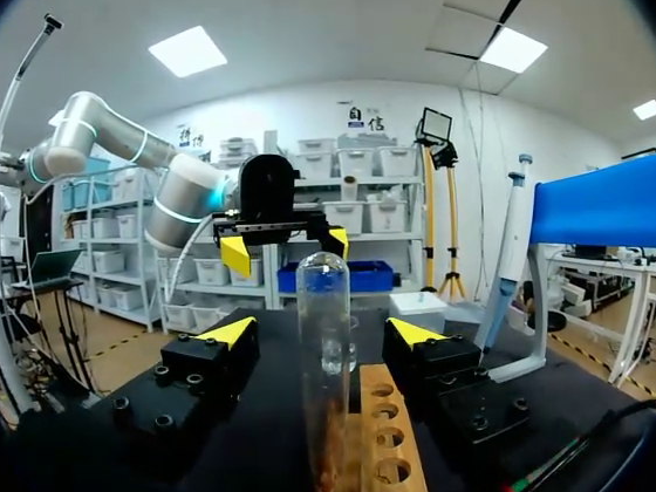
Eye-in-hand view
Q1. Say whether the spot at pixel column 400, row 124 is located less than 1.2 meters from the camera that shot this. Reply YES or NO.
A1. NO

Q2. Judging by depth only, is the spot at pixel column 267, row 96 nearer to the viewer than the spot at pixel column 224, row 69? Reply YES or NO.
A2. NO

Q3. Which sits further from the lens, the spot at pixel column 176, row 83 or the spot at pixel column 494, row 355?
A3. the spot at pixel column 176, row 83

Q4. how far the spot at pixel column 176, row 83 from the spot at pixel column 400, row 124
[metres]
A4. 2.51 meters

